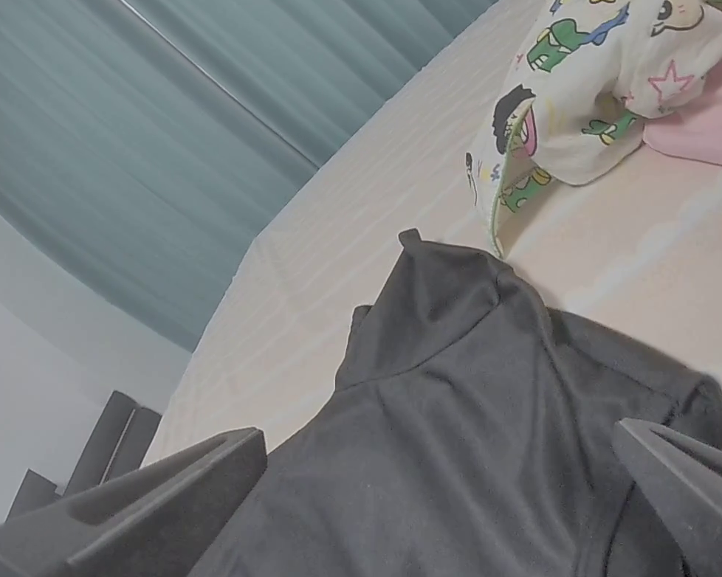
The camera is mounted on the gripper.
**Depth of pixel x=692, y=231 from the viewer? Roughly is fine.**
The distance from the camera to pixel x=692, y=231 is 14cm.

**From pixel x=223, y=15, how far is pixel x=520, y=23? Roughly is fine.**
The distance separating pixel x=223, y=15 and pixel x=520, y=23 is roughly 126cm.

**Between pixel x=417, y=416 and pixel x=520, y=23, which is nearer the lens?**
Depth-wise, of pixel x=520, y=23 and pixel x=417, y=416, the nearer is pixel x=417, y=416.

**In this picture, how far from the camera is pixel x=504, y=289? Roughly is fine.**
From where the picture was taken, pixel x=504, y=289 is about 22cm away.

